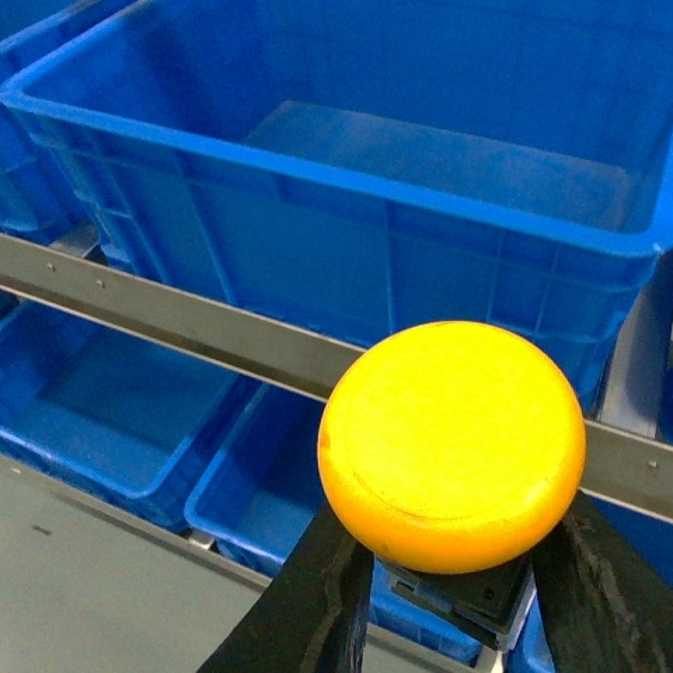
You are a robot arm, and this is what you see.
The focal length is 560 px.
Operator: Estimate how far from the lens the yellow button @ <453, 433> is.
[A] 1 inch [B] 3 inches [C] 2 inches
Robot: [B]
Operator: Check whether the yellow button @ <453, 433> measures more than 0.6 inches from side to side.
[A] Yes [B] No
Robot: [A]
